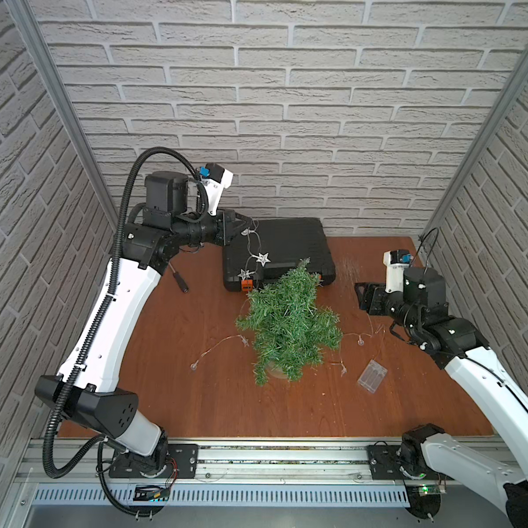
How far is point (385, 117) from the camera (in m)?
0.92
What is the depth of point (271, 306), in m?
0.67
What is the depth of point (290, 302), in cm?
64.9
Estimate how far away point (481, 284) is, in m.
0.96
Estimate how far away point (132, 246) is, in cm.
46.5
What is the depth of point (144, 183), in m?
1.09
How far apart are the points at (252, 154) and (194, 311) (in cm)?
53.1
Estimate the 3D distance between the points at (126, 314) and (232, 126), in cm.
69.9
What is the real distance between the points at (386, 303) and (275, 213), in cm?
63.6
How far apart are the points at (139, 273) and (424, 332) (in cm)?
47.1
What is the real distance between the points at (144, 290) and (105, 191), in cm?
77.1
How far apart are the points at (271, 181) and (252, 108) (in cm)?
25.8
